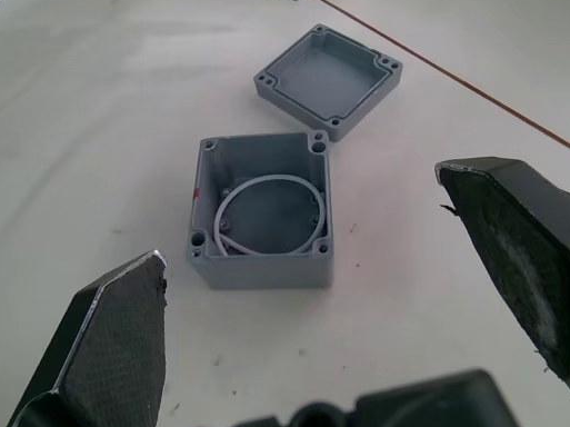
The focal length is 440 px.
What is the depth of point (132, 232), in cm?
25.4
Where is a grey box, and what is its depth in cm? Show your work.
Position in the image: (328, 80)
Edges: (285, 51), (374, 106)
Size in the image = sqrt((374 - 285)**2 + (106 - 51)**2) = 105 px
Physical size ~ 7.3 cm
Distance = focal length * physical size / size in the image = 440 * 7.3 / 105 = 30.6 cm
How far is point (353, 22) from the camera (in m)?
0.341
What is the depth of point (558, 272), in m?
0.064
